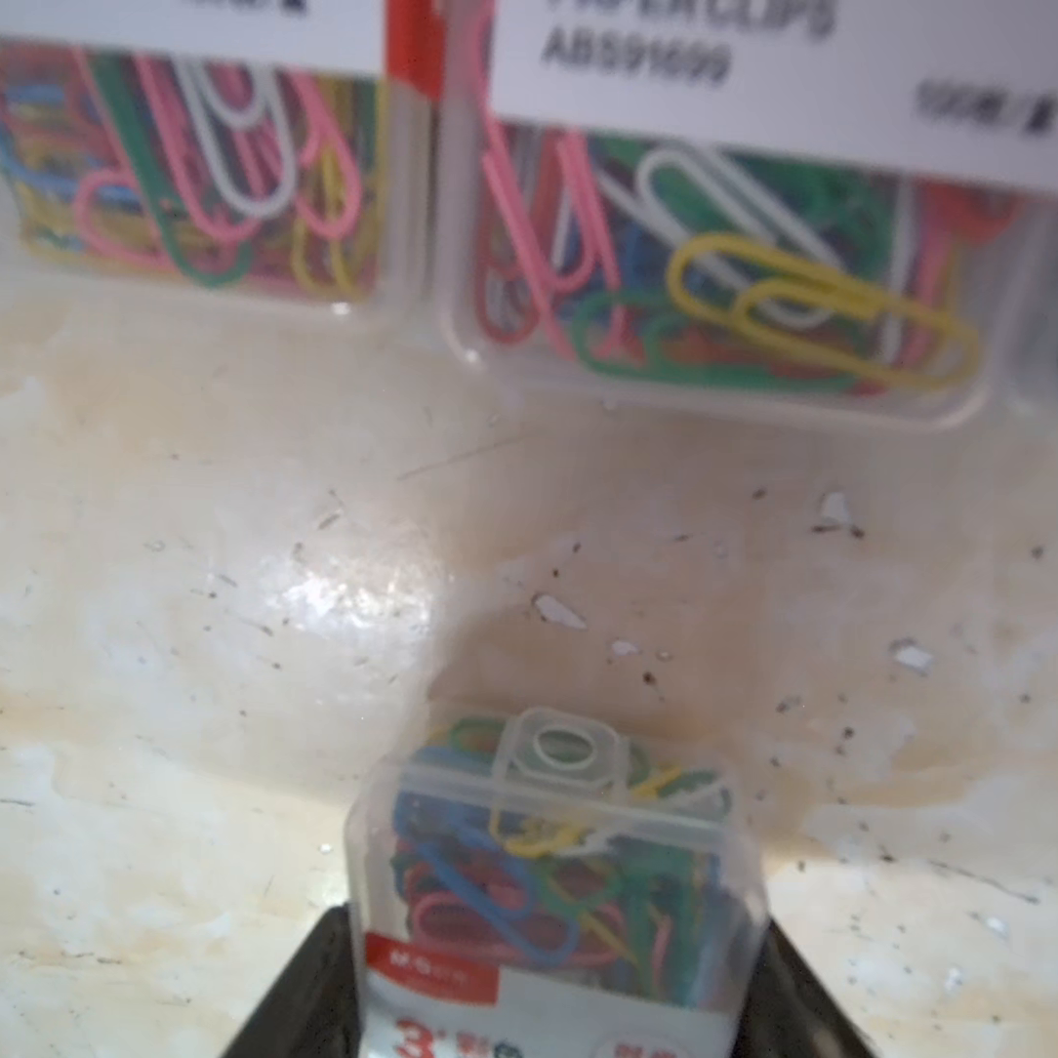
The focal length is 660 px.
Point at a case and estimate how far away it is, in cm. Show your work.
Pixel: (552, 864)
Opposite edges: (360, 939), (763, 937)
Size in pixels = √((763 - 360)² + (939 - 937)²) = 403 px
Actual size ≈ 4.9 cm
Depth = focal length · actual size / size in pixels = 660 · 4.9 / 403 = 8.0 cm
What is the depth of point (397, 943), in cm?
8.1
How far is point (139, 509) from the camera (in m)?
0.096
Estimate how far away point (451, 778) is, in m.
0.087
